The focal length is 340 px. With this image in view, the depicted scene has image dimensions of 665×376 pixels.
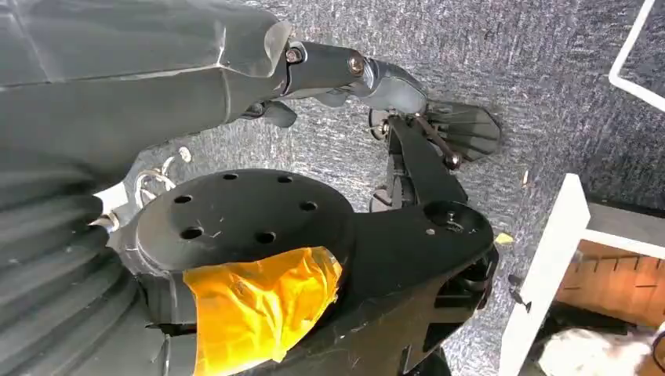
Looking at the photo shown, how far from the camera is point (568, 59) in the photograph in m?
0.512

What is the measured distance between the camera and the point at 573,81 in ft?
1.708

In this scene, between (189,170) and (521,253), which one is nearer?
(521,253)

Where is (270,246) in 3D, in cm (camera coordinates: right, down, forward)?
(-3.1, 2.6, 15.4)

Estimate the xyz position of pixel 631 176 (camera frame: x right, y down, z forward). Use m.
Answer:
(0.471, -0.021, 0.531)

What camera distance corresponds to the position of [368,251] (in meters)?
0.226

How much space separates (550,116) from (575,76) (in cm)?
6.8

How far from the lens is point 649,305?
563 mm

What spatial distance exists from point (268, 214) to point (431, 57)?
0.547 meters

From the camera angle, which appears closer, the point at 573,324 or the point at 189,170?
the point at 573,324

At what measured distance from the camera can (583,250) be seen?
588mm

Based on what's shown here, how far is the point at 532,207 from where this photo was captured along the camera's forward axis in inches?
24.70

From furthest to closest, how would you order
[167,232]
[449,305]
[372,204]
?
1. [372,204]
2. [449,305]
3. [167,232]

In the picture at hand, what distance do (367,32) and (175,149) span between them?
0.819 m

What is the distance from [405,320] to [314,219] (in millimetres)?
91

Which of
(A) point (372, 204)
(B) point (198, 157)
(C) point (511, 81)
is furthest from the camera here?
(B) point (198, 157)

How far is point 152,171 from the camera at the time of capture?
1.247 meters

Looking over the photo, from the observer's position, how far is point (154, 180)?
3.986ft

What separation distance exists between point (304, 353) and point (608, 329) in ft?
2.161

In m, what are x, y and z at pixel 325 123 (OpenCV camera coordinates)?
(-0.027, -0.155, 0.788)

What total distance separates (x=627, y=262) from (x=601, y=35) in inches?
14.64

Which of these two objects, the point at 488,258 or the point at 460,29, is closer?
the point at 488,258

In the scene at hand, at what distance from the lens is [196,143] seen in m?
1.086
